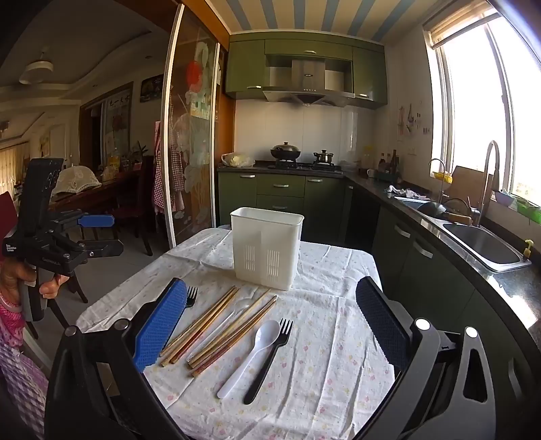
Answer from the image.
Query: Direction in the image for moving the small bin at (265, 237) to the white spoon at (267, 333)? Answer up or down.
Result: Down
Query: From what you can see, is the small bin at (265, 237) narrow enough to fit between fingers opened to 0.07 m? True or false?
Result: False
